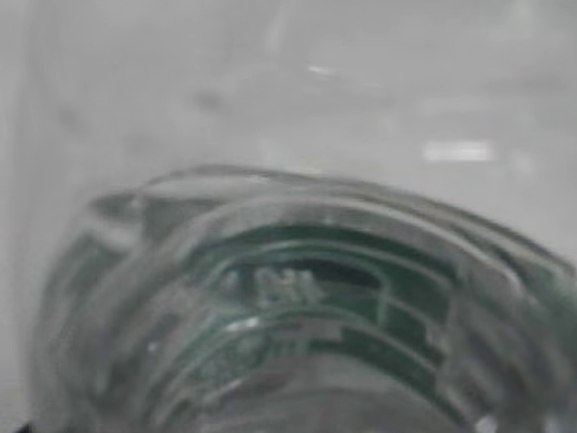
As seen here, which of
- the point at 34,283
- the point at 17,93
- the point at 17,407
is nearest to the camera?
the point at 17,407

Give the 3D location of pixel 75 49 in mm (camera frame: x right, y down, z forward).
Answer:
(-100, -78, 347)

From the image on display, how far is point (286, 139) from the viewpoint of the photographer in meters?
0.299

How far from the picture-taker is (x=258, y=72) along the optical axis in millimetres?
344

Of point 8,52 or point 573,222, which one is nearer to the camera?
point 573,222

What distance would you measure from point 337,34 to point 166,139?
132 mm

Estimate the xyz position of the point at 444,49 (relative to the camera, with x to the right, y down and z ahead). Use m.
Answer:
(0.079, -0.085, 0.375)

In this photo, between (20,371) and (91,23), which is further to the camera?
(91,23)

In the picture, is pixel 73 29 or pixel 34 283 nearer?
pixel 34 283

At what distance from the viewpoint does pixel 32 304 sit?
216mm

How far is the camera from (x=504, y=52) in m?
0.377

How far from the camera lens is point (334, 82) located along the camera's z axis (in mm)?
340

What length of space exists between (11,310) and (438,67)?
0.232 meters

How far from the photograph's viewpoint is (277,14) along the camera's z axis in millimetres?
393

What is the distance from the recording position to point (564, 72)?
1.197ft

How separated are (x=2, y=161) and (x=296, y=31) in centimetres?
17.1

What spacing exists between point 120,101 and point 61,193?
0.227ft

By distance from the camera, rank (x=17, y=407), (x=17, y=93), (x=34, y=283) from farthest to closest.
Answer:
1. (x=17, y=93)
2. (x=34, y=283)
3. (x=17, y=407)

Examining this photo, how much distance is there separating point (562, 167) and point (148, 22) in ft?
0.693

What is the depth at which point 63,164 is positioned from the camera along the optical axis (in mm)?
272

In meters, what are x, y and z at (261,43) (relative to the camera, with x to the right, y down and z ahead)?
(-0.013, -0.086, 0.366)

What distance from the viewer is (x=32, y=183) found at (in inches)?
10.38

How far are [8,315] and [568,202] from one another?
197 mm
